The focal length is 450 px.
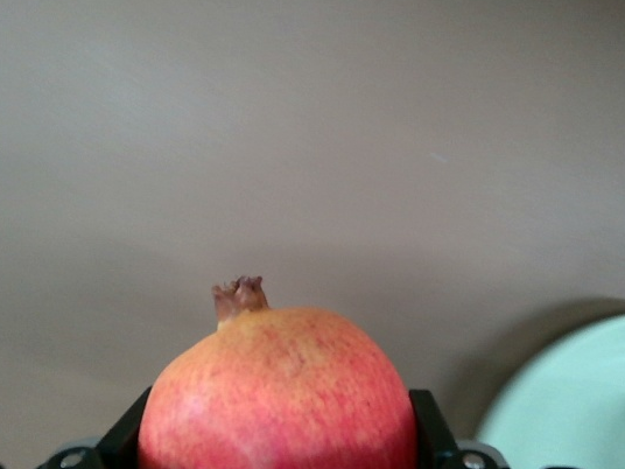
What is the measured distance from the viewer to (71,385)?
278 mm

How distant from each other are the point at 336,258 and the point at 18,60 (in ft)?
0.711

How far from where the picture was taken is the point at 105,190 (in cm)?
26.9

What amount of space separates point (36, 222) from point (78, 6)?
0.127 metres

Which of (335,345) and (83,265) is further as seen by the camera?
(83,265)

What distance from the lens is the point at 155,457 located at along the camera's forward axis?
113 millimetres

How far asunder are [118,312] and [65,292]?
33 mm

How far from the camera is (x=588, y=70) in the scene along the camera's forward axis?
27.2 cm

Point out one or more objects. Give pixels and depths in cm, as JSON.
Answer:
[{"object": "fruit", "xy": [279, 406], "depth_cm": 11.0}]

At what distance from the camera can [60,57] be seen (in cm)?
26.1

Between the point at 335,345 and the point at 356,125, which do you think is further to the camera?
the point at 356,125

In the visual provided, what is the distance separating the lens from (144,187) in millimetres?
269

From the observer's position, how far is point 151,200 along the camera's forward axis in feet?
0.886

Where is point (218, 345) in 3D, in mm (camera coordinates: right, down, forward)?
(-26, 31, 125)

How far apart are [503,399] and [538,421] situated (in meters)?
0.035

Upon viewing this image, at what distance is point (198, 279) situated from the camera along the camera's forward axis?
0.902 ft

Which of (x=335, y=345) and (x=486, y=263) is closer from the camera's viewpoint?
(x=335, y=345)

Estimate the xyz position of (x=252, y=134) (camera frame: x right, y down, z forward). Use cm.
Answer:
(-3.5, -5.9, 26.9)
